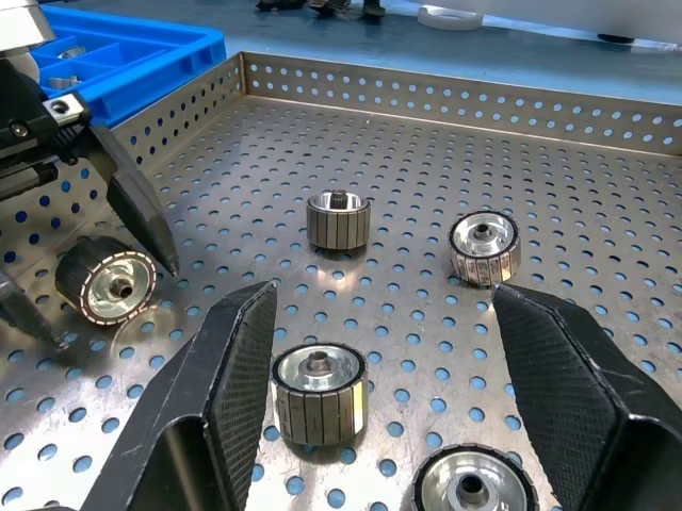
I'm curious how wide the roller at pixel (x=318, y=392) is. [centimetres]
3.5 centimetres
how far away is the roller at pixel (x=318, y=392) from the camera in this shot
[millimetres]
155 millimetres
